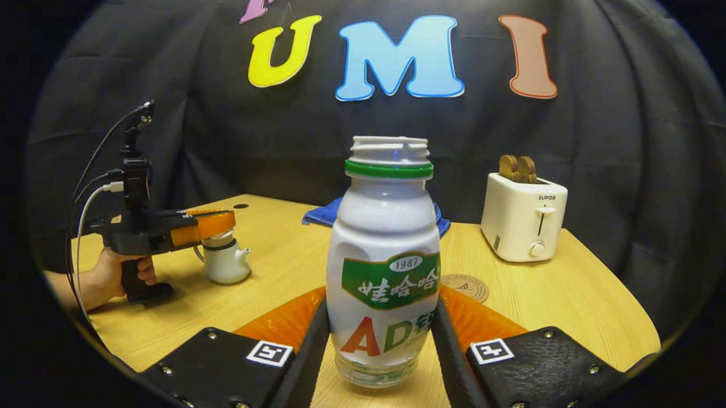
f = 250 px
sensor-to-teapot distance:
30.3 centimetres
